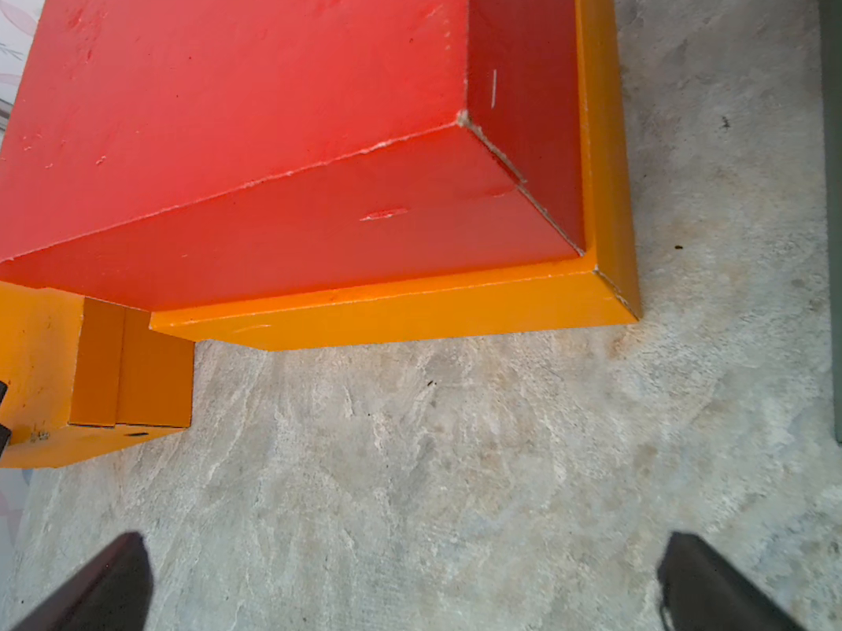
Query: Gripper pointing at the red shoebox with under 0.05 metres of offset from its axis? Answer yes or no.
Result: No.
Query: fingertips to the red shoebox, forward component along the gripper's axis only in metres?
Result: 0.116 metres.
